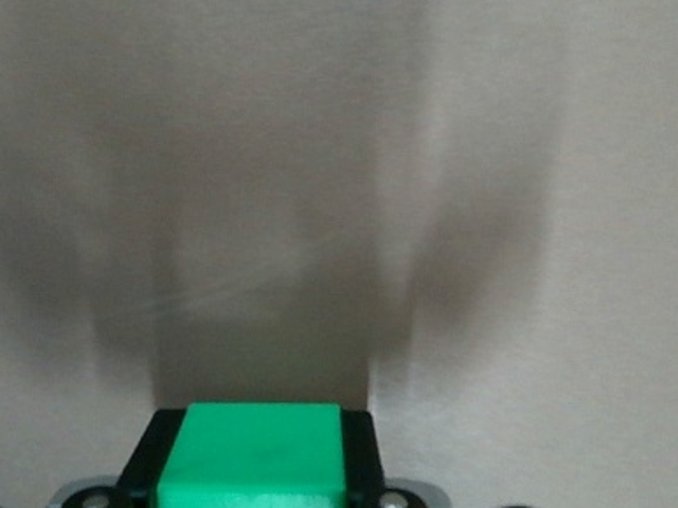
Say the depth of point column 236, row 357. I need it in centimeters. 17 centimeters
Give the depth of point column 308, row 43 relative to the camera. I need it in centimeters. 15 centimeters
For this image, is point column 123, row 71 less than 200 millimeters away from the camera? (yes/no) yes
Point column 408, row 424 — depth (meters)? 0.17 meters
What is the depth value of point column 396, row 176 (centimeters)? 15 centimeters
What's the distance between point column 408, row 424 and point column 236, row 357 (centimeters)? 5 centimeters
